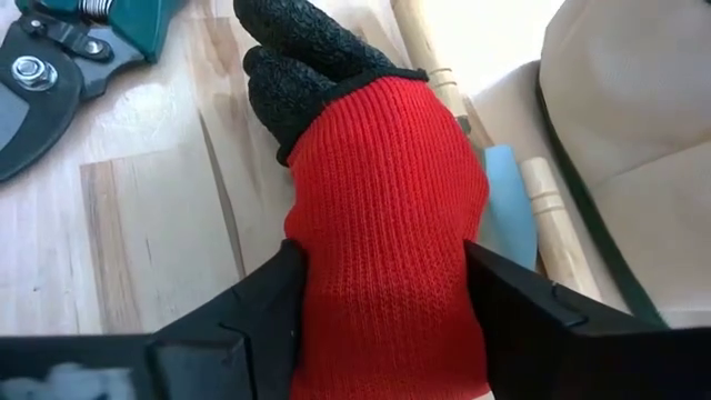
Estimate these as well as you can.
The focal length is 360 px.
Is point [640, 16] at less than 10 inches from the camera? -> yes
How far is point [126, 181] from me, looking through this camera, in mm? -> Somewhere near 132 millimeters.
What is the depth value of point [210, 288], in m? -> Point [210, 288] sits about 0.127 meters away.
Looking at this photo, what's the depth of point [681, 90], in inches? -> Somewhere near 4.9 inches.
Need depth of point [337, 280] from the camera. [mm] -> I'd say 87 millimeters.
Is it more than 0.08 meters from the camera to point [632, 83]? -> yes
